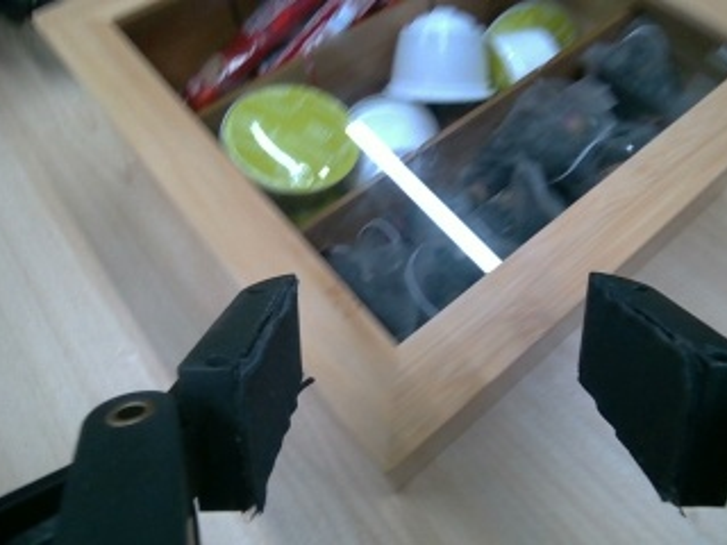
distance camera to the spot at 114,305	0.25 meters
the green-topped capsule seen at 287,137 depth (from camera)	0.19 meters
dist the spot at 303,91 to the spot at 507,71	0.09 meters
